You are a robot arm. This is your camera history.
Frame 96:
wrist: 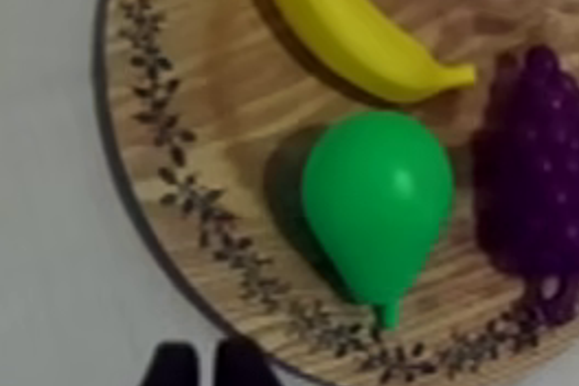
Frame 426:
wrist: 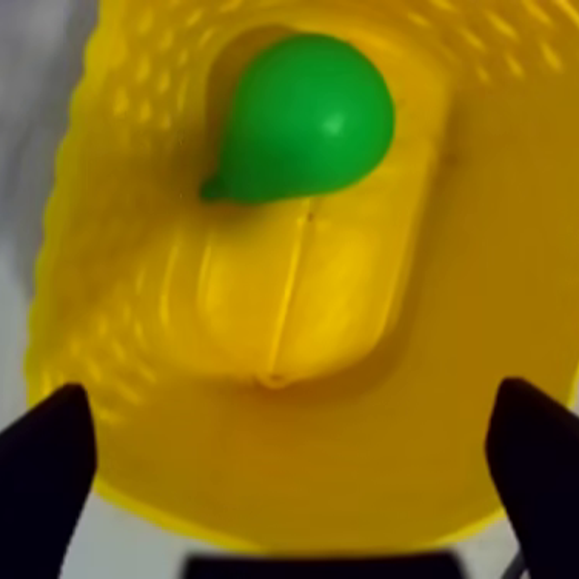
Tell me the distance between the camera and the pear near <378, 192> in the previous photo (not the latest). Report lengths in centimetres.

37.0cm

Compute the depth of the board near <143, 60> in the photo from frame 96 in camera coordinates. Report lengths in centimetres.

40.3cm

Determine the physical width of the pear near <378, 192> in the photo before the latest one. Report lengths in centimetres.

6.9cm

